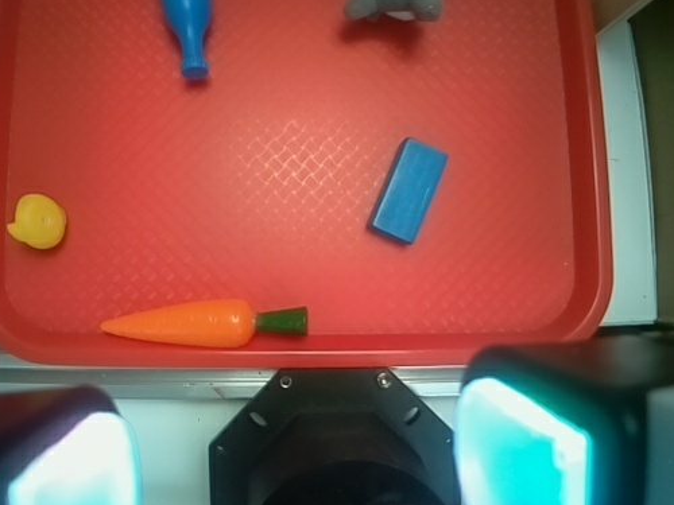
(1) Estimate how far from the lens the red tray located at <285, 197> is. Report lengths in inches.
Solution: 10.7 inches
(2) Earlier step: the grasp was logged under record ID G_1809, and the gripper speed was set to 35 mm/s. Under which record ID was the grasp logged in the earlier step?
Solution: The grasp was logged under record ID G_1809.
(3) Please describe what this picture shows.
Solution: The picture shows a red tray seen from above, holding several small items including a toy carrot, a blue rectangular block, a blue bottle-shaped object, a small yellow object and a partly visible grey object, with dark gripper parts along the lower edge.
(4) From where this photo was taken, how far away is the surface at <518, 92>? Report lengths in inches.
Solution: 11.4 inches
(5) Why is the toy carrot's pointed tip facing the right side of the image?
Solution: The toy carrot's pointed tip actually faces the left side of the image.
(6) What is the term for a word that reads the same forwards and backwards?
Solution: A palindrome.
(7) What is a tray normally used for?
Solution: A tray is normally used for holding or carrying items.
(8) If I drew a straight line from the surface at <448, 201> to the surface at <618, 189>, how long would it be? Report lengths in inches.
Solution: 4.6 inches
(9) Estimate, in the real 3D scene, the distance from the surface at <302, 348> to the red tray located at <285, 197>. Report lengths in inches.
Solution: 3.6 inches
